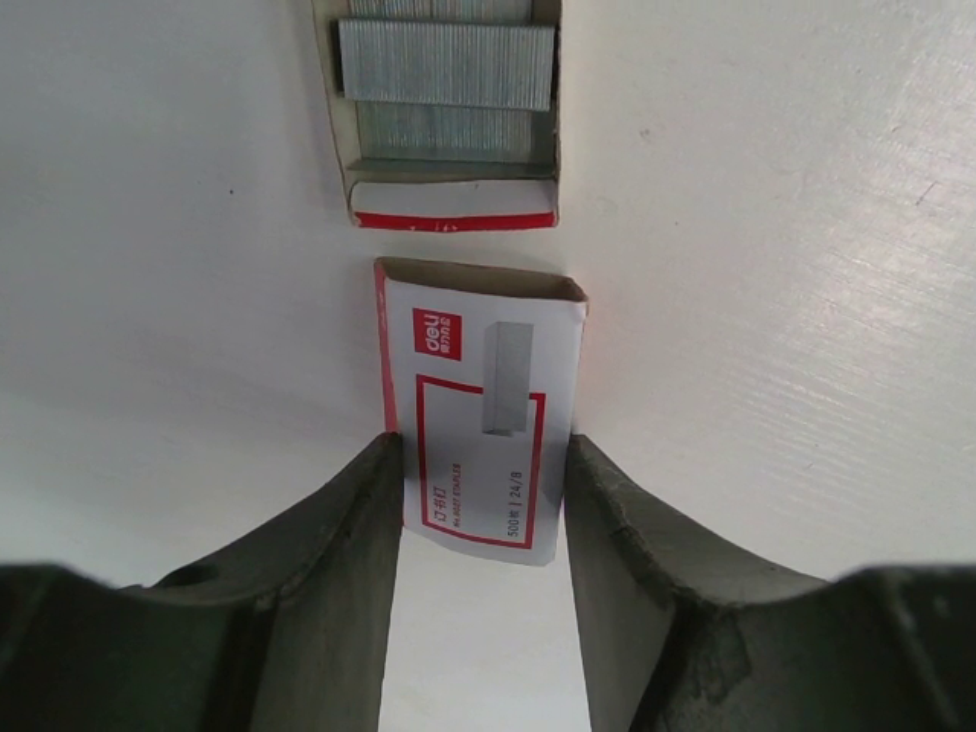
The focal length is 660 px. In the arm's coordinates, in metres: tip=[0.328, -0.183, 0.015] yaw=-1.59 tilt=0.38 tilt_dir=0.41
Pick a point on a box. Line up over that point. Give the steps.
Box: pixel (479, 324)
Where the gripper would land: (482, 448)
Gap right in the picture ~ 0.001 m
Gap up in the picture ~ 0.036 m
Picture right, in the arm's axes = (cos(yaw), sin(yaw)) = (cos(-1.59), sin(-1.59)) = (-0.019, -1.000)
Picture up, in the arm's axes = (-sin(yaw), cos(yaw)) = (1.000, -0.019)
Move = gap right * picture right + gap up * picture up = 0.001 * (-0.019, -1.000) + 0.036 * (1.000, -0.019) = (0.036, -0.002) m
Target = tip + move = (0.328, -0.183) + (0.036, -0.002) = (0.364, -0.185) m
Length of the move = sqrt(0.036**2 + (-0.002)**2) = 0.036 m
Lined up to begin with (within 0.02 m)? 0.036 >= 0.02, so no
